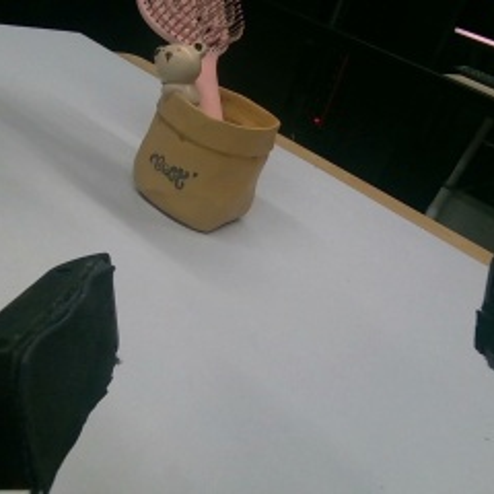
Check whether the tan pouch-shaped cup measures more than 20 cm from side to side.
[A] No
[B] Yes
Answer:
A
